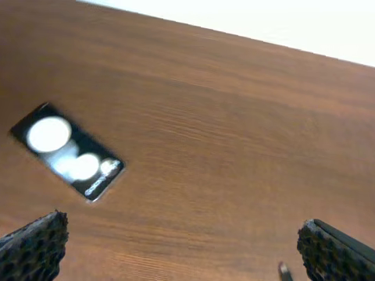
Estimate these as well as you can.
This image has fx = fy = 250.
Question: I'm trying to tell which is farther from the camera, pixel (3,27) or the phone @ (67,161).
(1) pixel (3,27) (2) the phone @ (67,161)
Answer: (1) pixel (3,27)

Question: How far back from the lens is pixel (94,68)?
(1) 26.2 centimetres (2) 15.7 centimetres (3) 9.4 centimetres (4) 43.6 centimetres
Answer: (4) 43.6 centimetres

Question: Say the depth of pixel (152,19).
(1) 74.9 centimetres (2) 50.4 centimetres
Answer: (2) 50.4 centimetres

